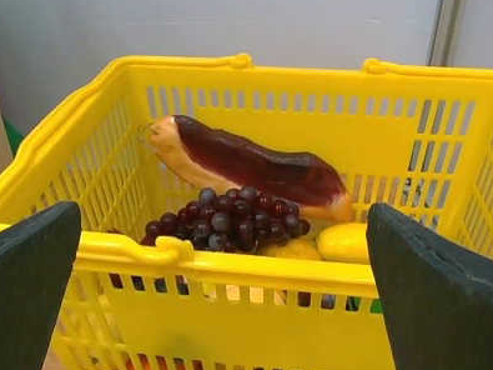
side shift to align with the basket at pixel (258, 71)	Right by 1.0in
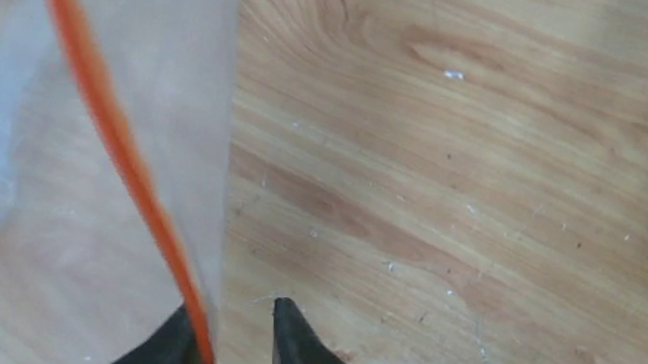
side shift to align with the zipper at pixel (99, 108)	Left by 3.3in
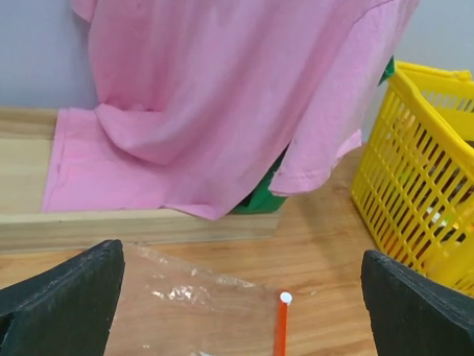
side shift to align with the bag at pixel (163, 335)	Left by 3.6in
